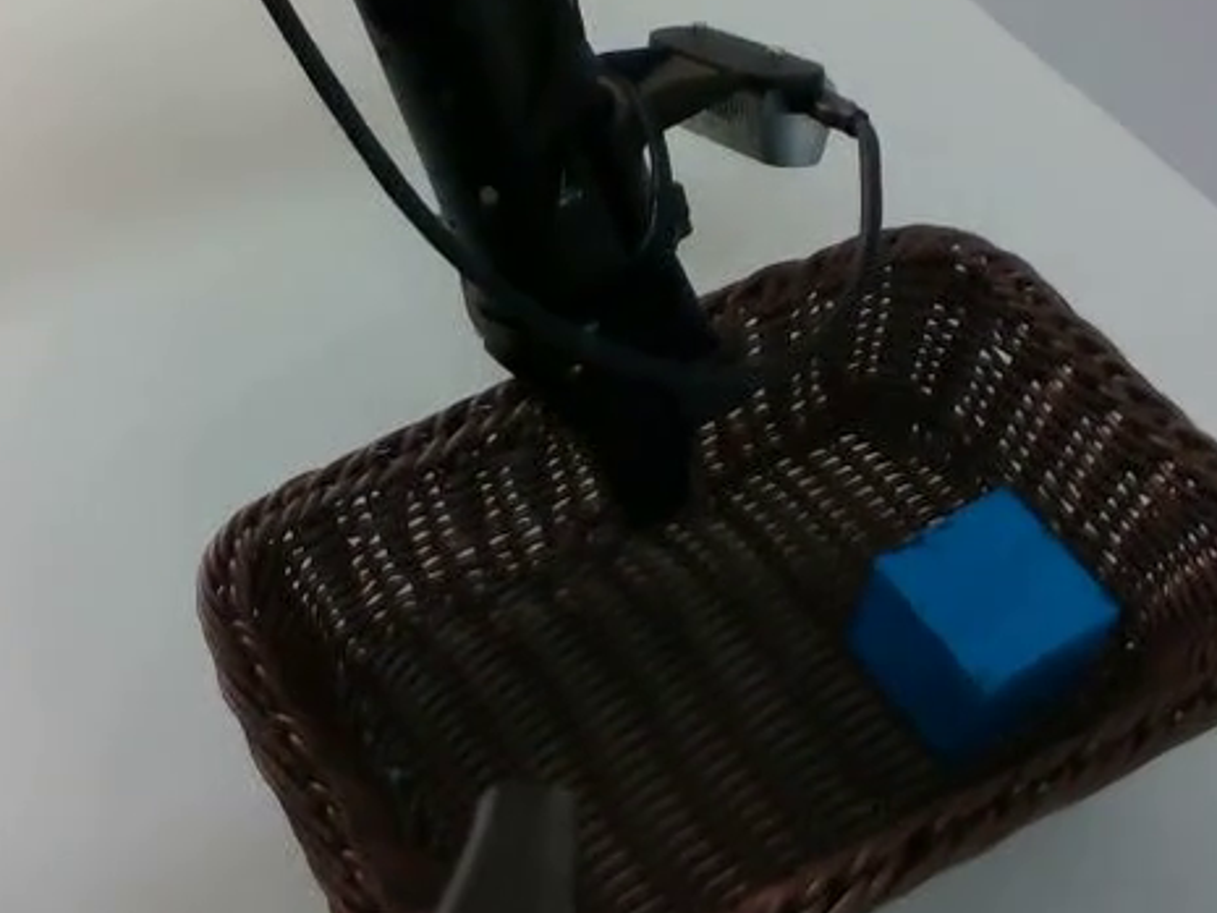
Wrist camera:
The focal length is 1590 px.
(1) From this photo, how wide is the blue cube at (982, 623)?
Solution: 7.2 cm
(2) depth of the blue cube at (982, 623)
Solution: 46.9 cm
